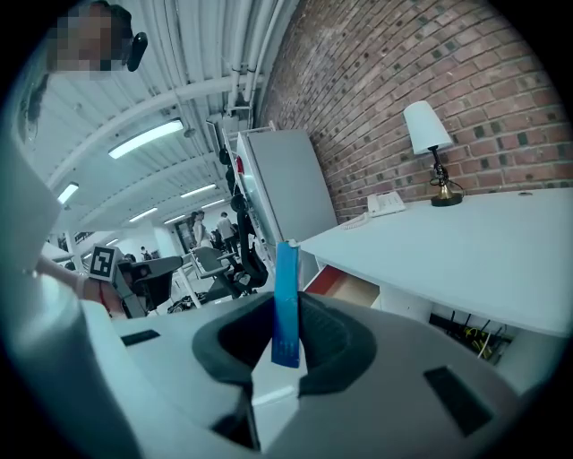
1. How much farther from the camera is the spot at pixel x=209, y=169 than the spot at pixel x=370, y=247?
288 centimetres
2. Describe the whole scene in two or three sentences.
The camera looks past a gripper with a slim blue item between its dark fingers, toward a white desk with an open drawer and a white-shaded lamp on top, beside a red brick wall. On the left is a large open workspace with a white ceiling, strip lights, an office chair and people in the background. Another handheld device with a black-and-white square marker is also visible on the left.
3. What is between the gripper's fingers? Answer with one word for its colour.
Blue
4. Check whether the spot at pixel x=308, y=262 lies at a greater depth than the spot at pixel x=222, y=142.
no
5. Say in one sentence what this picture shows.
A fisheye view from a gripper shows its dark fingers around a blue object in a room with a brick wall and a white desk with a lamp on it.
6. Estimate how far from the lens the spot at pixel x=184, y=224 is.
376 centimetres
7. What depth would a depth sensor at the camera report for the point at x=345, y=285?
51 centimetres
